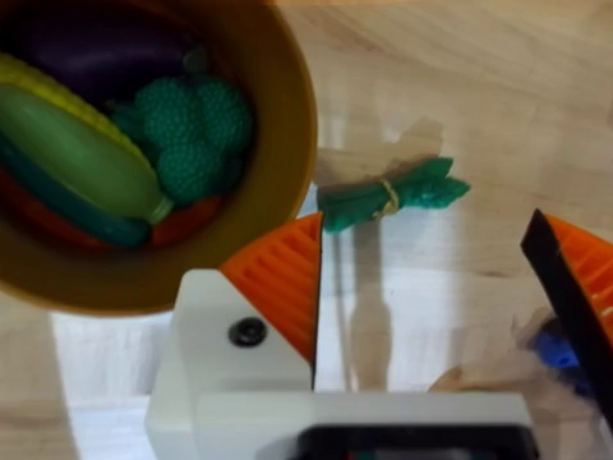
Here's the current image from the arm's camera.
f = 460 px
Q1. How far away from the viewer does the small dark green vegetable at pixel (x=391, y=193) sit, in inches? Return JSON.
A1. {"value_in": 11.5}

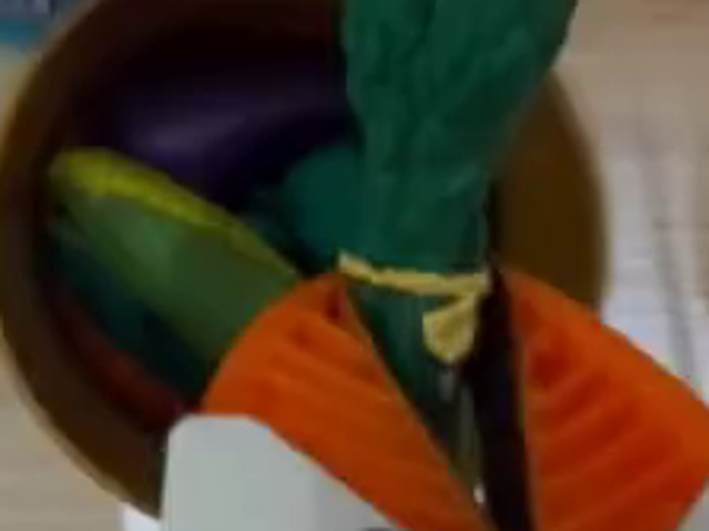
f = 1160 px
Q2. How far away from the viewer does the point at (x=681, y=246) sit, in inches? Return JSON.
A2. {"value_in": 14.3}

